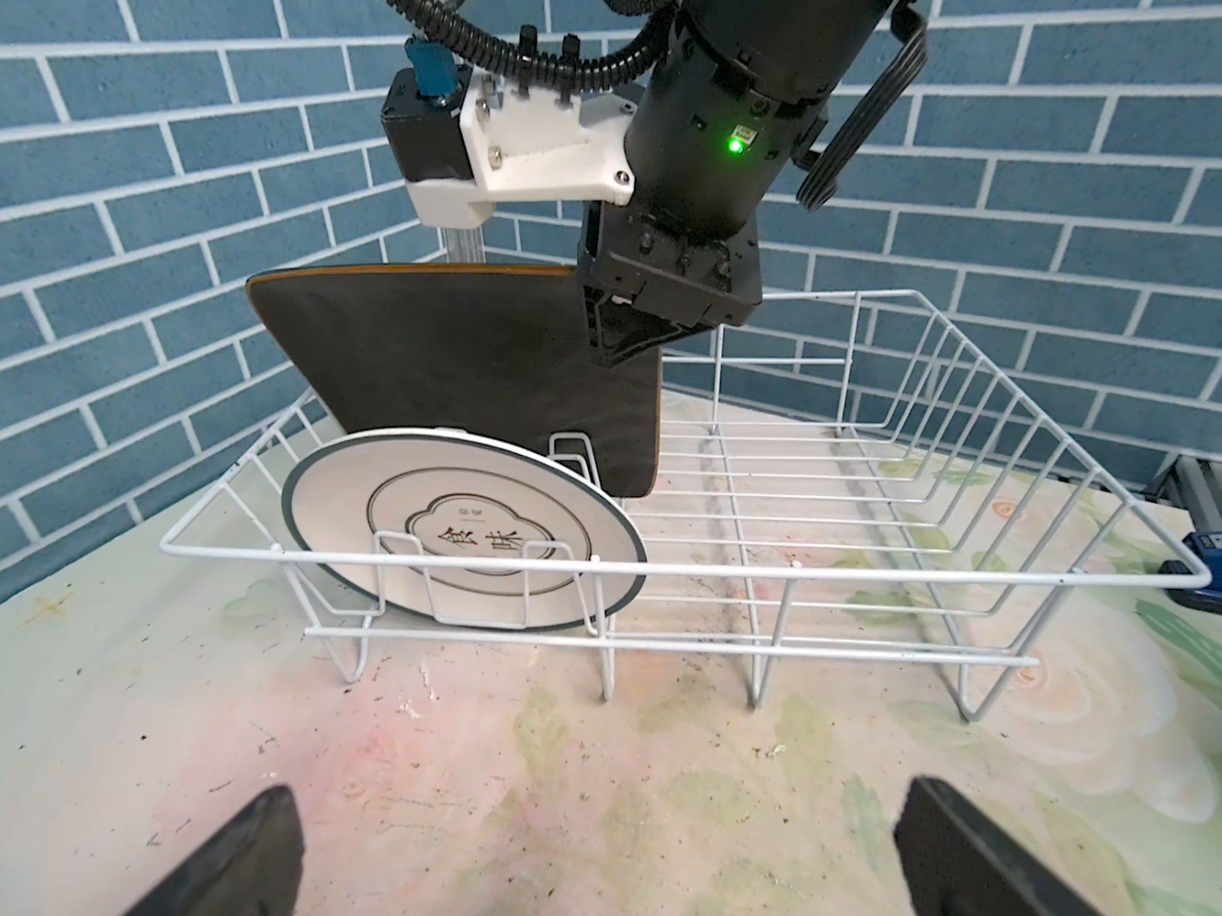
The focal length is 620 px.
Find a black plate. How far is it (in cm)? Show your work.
Location: (427, 345)
Opposite edges: (248, 299), (660, 398)
Size in pixels = √((660 - 248)² + (398 - 299)²) = 424 px
Real size ≈ 20.4 cm
Depth = focal length × real size / size in pixels = 620 × 20.4 / 424 = 29.8 cm
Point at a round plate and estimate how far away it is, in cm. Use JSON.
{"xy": [467, 531], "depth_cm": 31.4}
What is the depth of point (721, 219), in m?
0.21
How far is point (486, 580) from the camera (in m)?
0.33
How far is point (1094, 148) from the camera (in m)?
0.45
